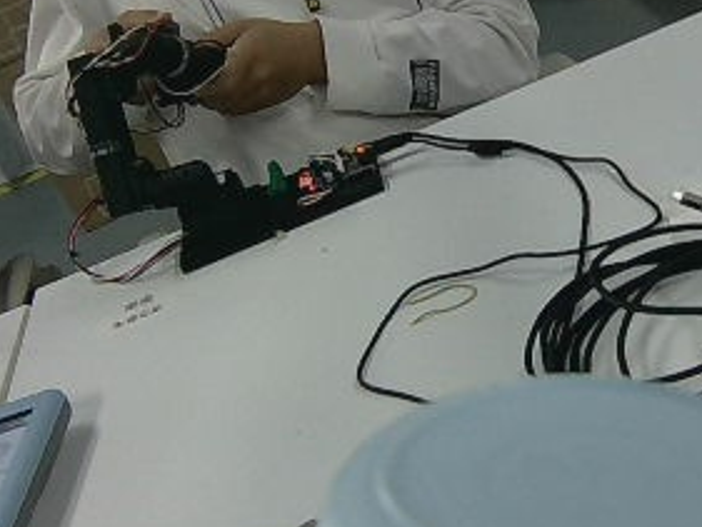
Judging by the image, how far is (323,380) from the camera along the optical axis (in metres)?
0.857

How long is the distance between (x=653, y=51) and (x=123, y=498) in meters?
0.598

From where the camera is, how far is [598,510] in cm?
11.2

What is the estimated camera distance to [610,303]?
2.498ft

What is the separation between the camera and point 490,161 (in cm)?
100.8

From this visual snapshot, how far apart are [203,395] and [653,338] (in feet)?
1.148

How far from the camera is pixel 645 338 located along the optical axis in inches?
29.25

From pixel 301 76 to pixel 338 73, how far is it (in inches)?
1.57

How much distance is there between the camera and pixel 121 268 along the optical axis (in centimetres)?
112.8

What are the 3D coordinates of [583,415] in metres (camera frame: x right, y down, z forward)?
(0.026, 0.017, 0.131)

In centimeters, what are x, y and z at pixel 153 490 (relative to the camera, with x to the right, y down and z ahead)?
(-13.5, 15.7, 83.5)

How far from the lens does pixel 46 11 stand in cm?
143.8

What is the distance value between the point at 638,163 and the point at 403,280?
210 millimetres

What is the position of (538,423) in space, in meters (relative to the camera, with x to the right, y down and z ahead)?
(0.021, 0.018, 0.130)

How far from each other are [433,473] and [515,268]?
0.758 metres

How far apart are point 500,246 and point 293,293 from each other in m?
0.180

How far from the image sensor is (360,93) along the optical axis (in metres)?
1.255

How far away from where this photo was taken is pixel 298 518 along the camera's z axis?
751 mm
